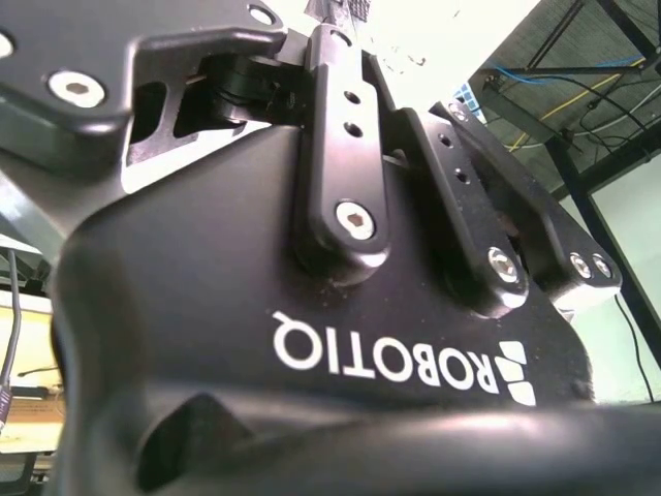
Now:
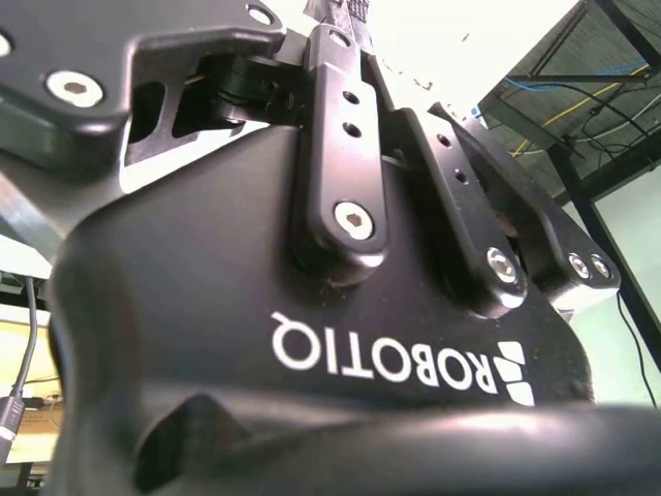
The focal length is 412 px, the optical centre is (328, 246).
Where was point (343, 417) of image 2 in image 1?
moved
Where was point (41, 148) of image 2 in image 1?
on the gripper
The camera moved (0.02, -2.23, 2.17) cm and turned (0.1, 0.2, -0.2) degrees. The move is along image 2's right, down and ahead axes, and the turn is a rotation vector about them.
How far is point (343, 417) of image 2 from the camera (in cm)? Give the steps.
Same point in image 1: it moved, so can't triangulate
Depth by eye ≈ 6.2 cm
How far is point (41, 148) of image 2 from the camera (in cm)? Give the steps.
Same point in image 1: it moves with the camera, so can't triangulate
Depth by eye ≈ 6.8 cm
